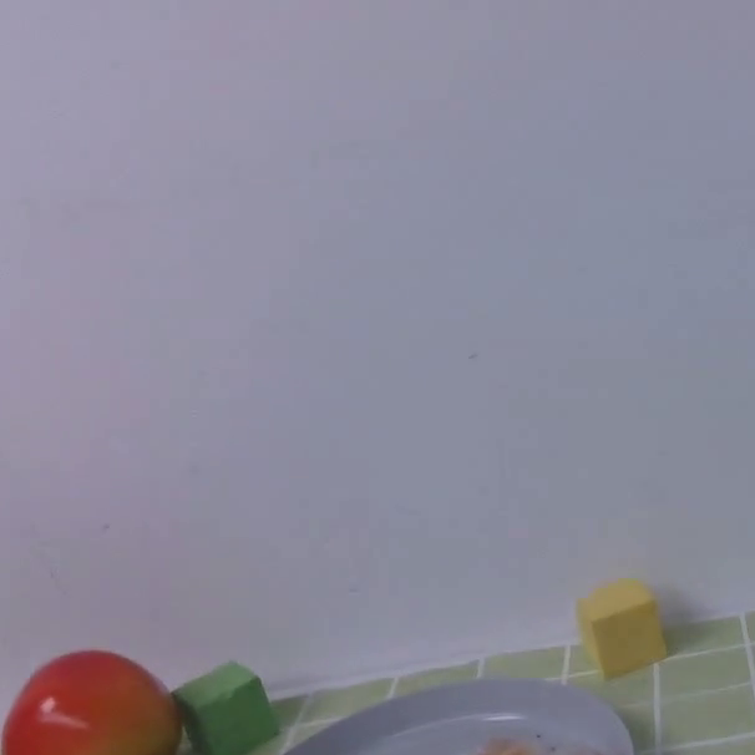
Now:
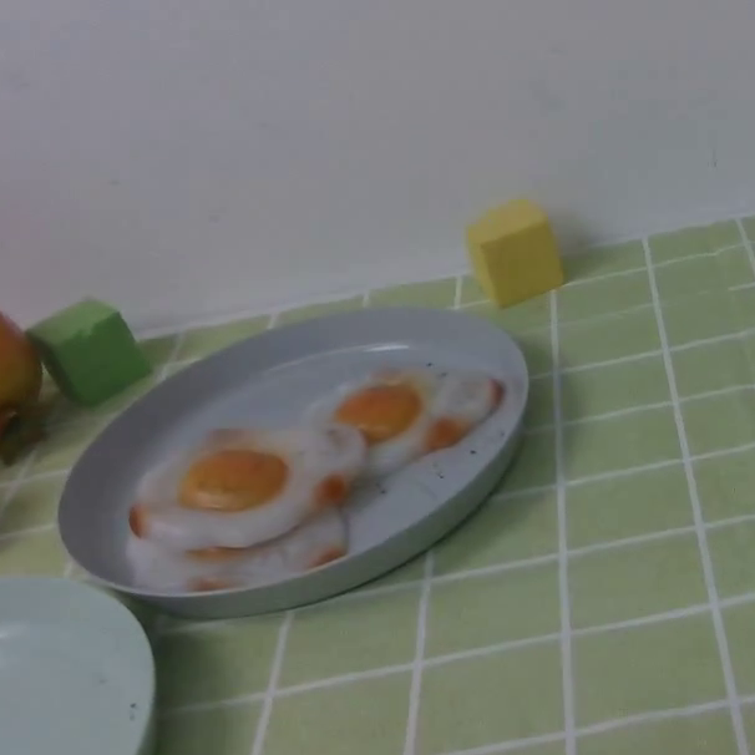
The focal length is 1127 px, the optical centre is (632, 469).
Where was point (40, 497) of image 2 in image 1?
out of view
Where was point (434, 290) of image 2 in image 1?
[544, 659]
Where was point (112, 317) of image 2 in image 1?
[252, 681]
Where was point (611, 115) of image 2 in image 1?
[713, 506]
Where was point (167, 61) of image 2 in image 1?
[329, 459]
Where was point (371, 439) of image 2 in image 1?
out of view
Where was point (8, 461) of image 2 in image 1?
out of view
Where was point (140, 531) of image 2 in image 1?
out of view
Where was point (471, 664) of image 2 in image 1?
out of view
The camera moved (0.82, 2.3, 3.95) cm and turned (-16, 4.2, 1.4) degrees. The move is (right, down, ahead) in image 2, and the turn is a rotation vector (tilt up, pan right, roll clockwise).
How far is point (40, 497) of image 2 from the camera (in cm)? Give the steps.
Match in image 1: out of view, so can't triangulate
Estimated depth ≈ 48.8 cm
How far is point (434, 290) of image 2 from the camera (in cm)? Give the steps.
Match in image 1: (544, 659)
Lens distortion: small
With the camera's turn undone = (544, 659) rotated by (16, -4.2, -1.4) degrees = (462, 345)
Parallax in y = 345 - 290 = 55 px
Pixels from centre = 345 - 469 = -124 px
Depth = (focal length * move down - pixels from centre * move ahead) / parallax = (1127 * 2.3 - (-124) * 3.95) / 55 = (2592.1 - (-489.8)) / 55 = 3081.9 / 55 = 56.0 cm
